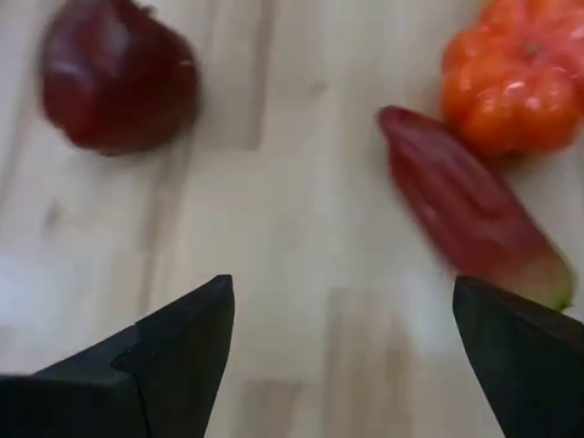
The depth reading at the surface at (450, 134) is 18.9 cm.
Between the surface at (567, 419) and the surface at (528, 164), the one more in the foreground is the surface at (567, 419).
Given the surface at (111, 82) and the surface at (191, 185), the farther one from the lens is the surface at (191, 185).
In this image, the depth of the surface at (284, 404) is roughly 19.3 cm.
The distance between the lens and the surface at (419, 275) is 20.1 cm.
